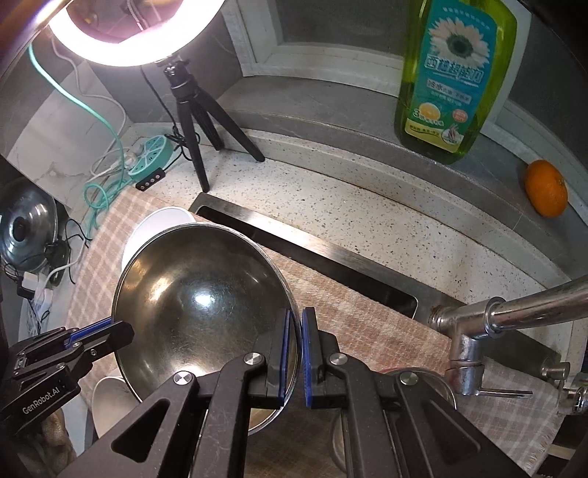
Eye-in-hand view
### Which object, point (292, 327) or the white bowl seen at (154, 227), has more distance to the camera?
white bowl seen at (154, 227)

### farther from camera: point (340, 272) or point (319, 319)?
point (340, 272)

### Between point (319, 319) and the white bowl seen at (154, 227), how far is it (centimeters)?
21.2

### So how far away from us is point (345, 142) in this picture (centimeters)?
25.2

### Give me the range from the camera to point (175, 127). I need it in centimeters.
27.2

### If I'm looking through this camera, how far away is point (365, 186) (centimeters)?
29.2

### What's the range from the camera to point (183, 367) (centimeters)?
14.2

